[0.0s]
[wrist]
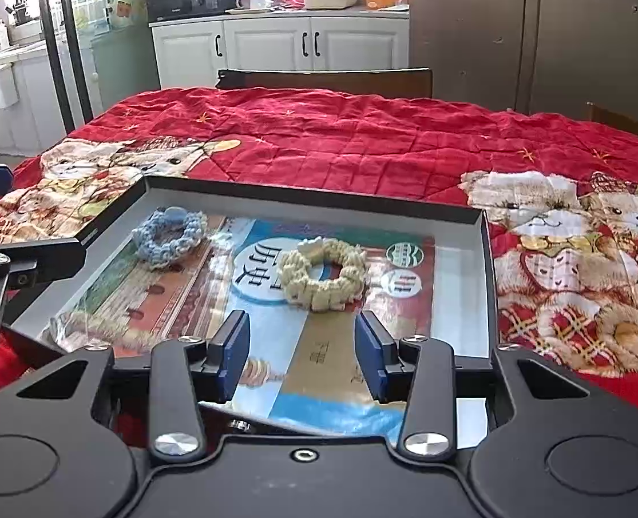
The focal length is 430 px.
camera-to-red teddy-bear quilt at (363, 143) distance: 52 cm
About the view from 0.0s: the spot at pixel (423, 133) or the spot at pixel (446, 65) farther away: the spot at pixel (446, 65)
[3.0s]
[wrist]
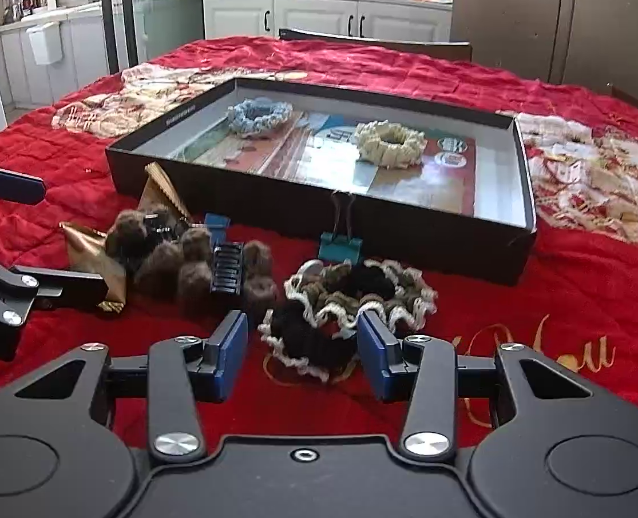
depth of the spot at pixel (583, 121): 49 cm
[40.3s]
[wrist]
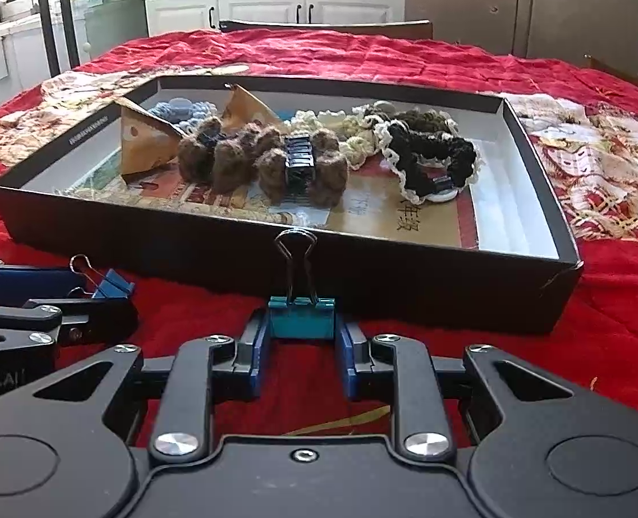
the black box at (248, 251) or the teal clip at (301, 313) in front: the teal clip
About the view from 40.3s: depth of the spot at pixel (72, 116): 40 cm
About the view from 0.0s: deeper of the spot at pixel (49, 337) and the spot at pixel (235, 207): the spot at pixel (235, 207)
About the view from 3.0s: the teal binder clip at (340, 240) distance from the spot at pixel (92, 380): 21 cm
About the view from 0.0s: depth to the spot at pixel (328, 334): 28 cm
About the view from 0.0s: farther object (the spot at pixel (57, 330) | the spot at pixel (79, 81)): the spot at pixel (79, 81)
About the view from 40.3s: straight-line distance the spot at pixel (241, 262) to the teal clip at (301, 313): 5 cm
